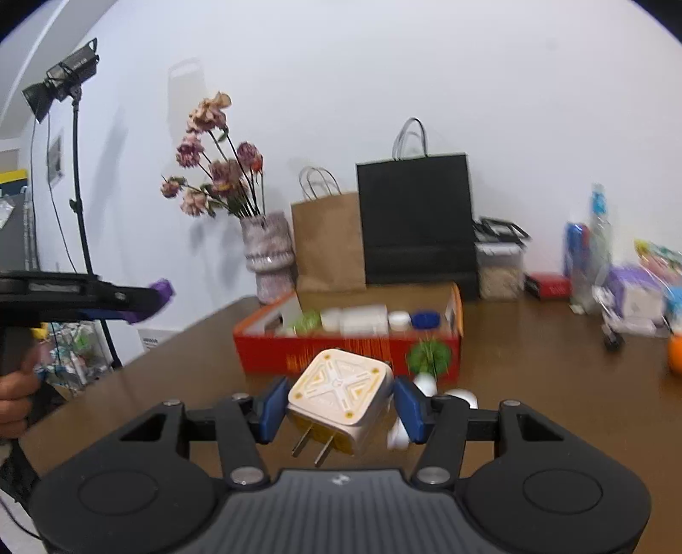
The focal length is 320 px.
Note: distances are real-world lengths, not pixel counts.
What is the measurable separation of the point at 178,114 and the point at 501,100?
1036 millimetres

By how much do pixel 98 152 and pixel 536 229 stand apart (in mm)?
1825

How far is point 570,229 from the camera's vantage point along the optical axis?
23.11 inches

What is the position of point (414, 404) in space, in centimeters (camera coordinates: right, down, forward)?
(2.4, 3.2, 10.2)

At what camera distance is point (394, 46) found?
601 mm

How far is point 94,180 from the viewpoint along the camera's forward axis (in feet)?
3.741

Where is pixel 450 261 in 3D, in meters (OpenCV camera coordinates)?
(0.231, -0.099, 0.650)

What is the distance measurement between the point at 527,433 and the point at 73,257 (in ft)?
7.287

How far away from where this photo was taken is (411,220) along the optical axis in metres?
0.654

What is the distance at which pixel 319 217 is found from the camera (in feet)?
2.568

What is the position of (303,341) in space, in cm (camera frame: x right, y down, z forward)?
(-5.2, 4.4, 42.1)

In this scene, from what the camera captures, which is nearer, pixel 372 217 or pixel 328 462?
pixel 328 462

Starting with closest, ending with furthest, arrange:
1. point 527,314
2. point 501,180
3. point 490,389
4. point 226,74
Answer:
1. point 490,389
2. point 527,314
3. point 501,180
4. point 226,74

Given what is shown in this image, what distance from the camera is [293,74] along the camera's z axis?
0.711 metres

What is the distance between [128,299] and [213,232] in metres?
0.875

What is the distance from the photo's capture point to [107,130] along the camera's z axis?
1017mm

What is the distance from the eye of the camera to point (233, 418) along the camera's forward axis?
0.083 m

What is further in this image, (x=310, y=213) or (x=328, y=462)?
(x=310, y=213)

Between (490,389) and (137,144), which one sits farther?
(137,144)

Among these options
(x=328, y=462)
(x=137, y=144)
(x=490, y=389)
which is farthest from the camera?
(x=137, y=144)

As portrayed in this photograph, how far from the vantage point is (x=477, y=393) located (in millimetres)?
351

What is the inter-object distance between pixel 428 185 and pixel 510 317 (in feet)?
1.046

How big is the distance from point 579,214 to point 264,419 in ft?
2.721
